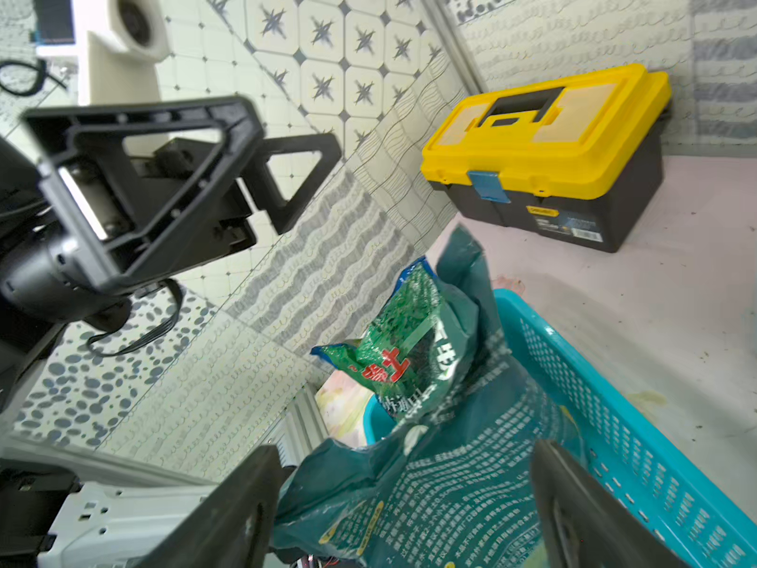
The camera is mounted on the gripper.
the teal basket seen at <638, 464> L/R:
right
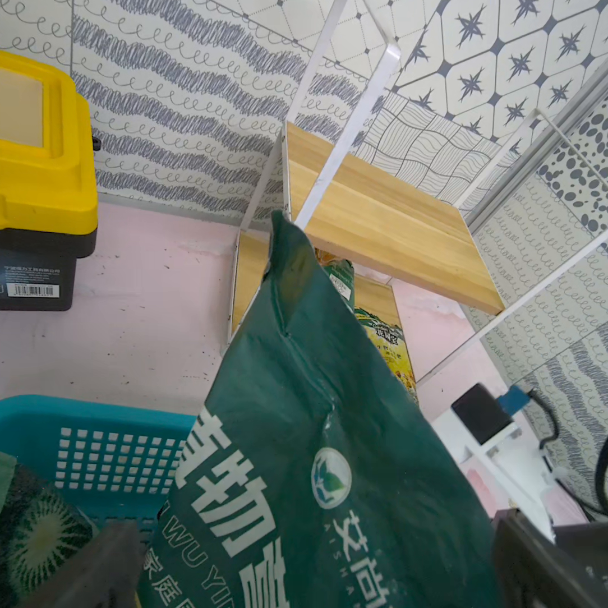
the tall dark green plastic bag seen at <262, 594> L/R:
left
